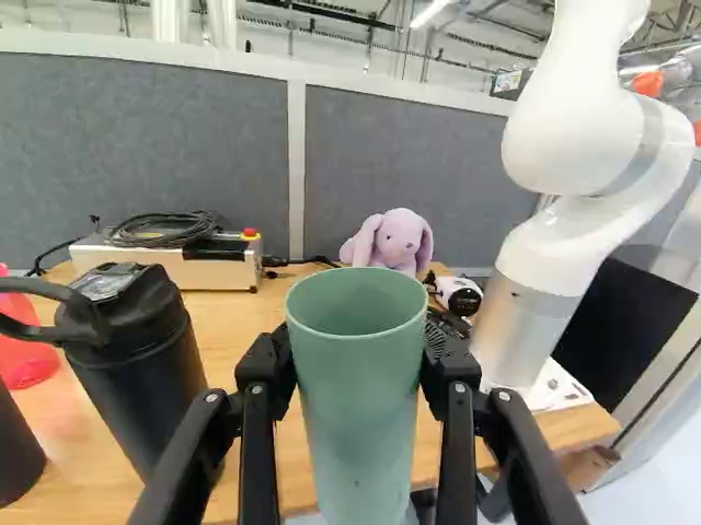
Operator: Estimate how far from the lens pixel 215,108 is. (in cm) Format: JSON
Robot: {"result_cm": 61.4}
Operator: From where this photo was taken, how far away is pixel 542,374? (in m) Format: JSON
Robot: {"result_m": 0.448}
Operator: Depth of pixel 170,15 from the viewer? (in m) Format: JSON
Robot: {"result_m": 0.829}
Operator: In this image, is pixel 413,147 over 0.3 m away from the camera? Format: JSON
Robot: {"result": true}
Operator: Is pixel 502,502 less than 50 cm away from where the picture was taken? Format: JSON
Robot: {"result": false}
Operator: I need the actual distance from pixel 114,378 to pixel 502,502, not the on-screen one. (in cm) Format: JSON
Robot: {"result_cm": 103.4}
